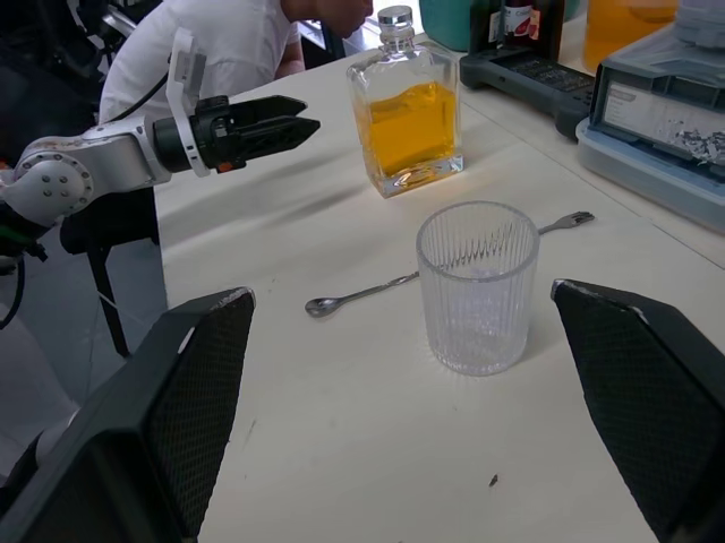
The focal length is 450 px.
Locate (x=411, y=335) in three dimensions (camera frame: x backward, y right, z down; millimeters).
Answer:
(-325, 36, 51)

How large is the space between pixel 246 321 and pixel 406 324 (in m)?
0.245

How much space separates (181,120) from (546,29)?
17.81 inches

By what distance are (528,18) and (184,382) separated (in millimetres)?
635

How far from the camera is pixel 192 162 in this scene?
1.250ft

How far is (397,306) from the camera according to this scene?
345 millimetres

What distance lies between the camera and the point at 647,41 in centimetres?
38.7

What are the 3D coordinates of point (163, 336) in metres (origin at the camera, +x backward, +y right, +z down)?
(-0.069, -0.031, 0.011)

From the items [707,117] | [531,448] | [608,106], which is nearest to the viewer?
[531,448]

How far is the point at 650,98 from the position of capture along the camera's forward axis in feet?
1.175

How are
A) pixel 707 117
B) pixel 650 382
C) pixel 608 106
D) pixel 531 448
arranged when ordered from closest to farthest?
pixel 650 382
pixel 531 448
pixel 707 117
pixel 608 106

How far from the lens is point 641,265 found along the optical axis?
336mm

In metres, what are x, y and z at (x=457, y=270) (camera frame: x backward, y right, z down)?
(-0.289, 0.061, 0.003)

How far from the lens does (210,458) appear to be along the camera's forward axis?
0.074 meters

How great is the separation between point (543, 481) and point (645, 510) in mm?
190

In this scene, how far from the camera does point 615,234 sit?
36.2 cm

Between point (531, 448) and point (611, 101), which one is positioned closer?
point (531, 448)

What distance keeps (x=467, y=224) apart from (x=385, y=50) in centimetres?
19.9

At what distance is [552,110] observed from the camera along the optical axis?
0.463 meters

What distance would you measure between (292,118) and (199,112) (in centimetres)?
7.8

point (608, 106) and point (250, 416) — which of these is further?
point (608, 106)

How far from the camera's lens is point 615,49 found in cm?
51.0

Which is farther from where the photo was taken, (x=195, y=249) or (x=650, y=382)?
(x=195, y=249)
